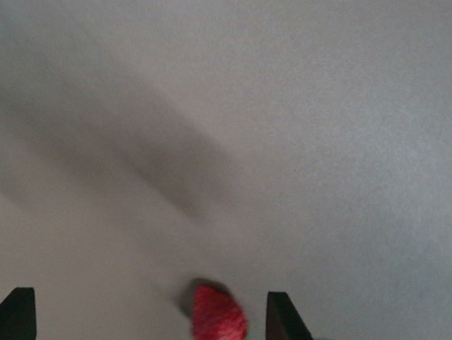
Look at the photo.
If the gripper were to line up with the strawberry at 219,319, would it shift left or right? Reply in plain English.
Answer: Right!
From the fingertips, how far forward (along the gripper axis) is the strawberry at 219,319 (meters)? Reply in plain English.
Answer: Close to 0.042 m.
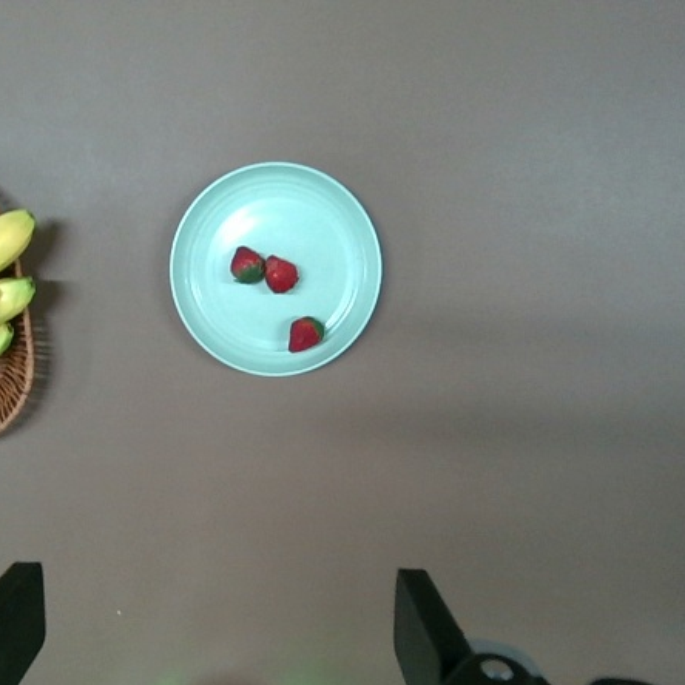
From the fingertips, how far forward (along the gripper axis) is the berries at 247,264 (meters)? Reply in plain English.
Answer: Close to 0.401 m.
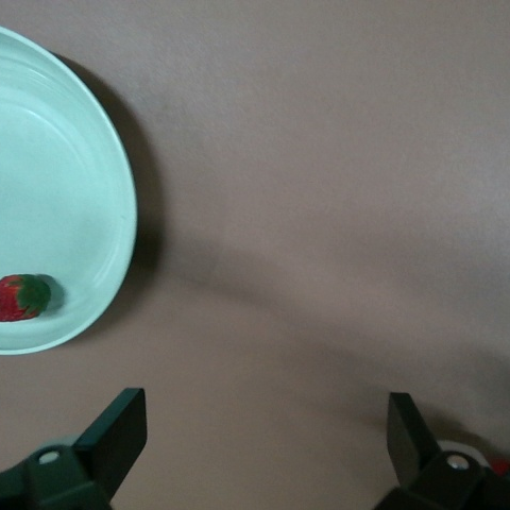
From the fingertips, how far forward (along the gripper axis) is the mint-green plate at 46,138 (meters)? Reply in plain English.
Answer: Close to 0.101 m.
